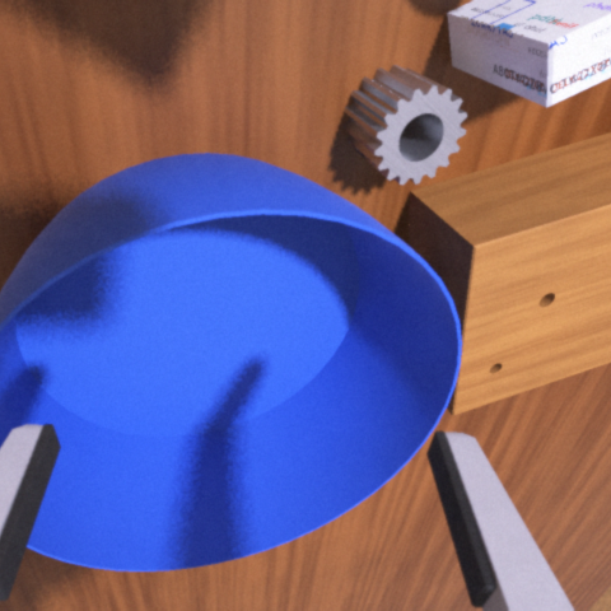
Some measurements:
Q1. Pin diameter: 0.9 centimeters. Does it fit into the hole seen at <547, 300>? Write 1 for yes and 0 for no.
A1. 0

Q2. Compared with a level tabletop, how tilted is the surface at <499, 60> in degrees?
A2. 90 deg

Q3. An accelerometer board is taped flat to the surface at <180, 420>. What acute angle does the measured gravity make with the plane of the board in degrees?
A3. 90 deg

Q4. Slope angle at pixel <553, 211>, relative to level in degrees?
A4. 90 deg

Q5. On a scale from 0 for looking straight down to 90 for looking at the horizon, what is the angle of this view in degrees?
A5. 43 deg

